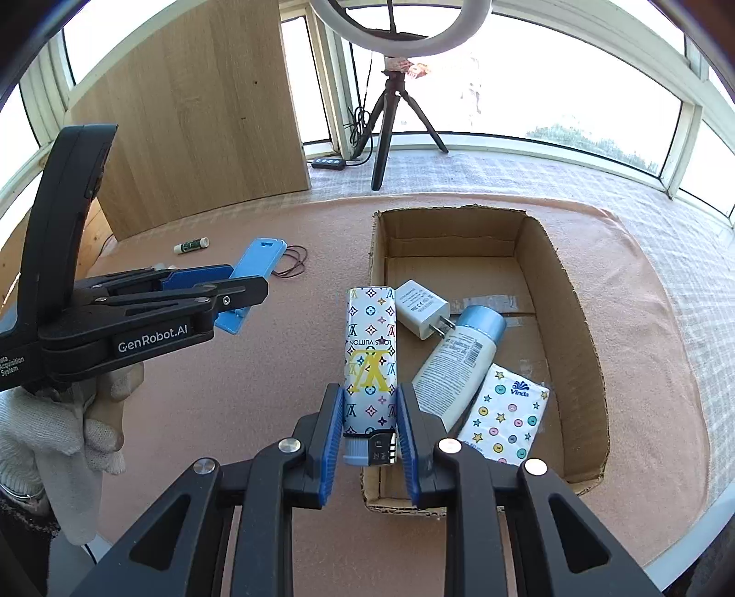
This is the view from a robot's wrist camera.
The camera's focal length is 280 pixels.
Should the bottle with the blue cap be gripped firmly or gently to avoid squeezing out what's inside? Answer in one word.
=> Gently
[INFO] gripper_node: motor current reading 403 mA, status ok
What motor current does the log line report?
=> The log line reports a motor current of 403 mA.
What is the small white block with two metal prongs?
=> A plug adapter
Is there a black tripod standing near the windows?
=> Yes, there is.
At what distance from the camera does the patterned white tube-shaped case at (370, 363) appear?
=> 120 millimeters
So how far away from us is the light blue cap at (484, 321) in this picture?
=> 222 millimeters
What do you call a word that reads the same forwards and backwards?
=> A word that reads the same in both directions is called a palindrome.
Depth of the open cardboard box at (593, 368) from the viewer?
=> 160 millimeters
